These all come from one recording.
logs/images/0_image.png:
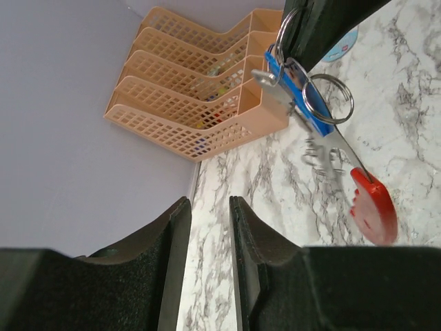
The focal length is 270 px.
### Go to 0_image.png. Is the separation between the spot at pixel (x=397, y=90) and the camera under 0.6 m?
yes

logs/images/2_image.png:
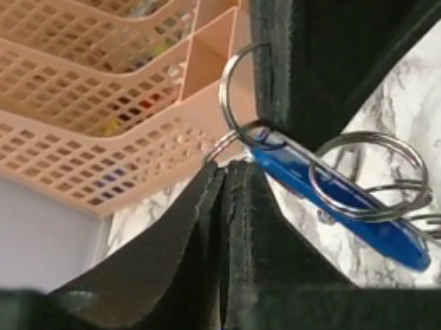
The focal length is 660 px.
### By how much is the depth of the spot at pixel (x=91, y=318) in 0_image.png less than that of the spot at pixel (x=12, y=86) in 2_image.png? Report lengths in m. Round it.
0.68

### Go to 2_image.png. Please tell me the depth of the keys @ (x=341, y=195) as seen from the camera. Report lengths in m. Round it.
0.14

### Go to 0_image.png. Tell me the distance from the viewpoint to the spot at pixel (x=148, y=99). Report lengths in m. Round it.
0.66

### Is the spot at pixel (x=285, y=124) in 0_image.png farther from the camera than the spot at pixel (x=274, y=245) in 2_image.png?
yes

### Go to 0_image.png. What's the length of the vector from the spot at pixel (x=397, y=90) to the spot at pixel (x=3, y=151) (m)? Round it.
0.68

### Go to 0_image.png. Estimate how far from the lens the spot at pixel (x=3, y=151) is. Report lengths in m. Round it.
0.49

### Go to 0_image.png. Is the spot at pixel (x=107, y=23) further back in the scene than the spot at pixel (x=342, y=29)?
yes

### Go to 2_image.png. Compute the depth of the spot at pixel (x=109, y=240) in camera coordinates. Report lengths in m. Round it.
0.78

